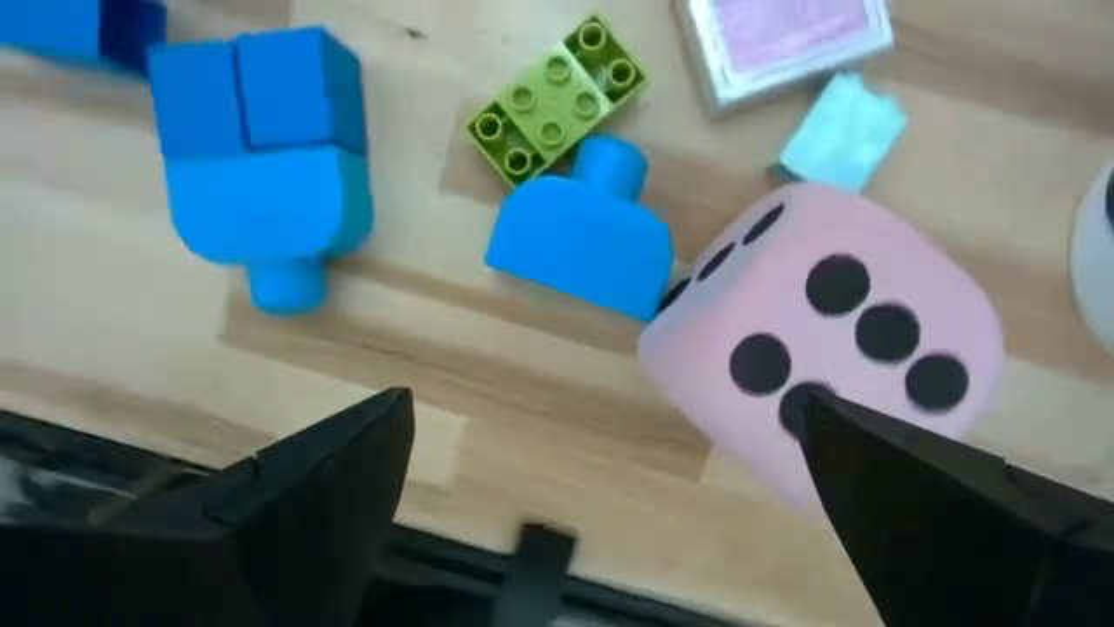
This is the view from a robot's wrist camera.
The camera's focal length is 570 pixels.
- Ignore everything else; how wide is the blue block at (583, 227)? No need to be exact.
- About 6 centimetres across.
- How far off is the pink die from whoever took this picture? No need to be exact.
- Approximately 15 centimetres.
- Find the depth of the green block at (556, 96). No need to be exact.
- 20 centimetres from the camera.
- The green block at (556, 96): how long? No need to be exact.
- 6 centimetres end to end.
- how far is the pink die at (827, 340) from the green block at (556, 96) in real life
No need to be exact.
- Straight line: 12 centimetres.
